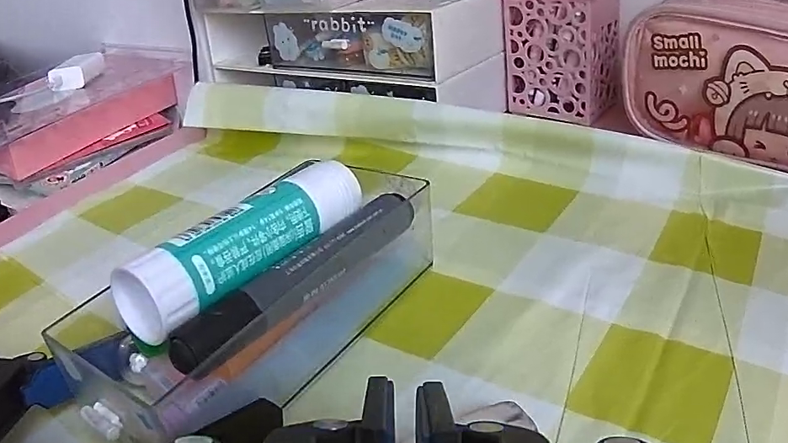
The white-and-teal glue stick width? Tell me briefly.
The real-world width of the white-and-teal glue stick is close to 0.027 m.
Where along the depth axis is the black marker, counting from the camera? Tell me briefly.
In camera coordinates, the black marker has a depth of 0.225 m.
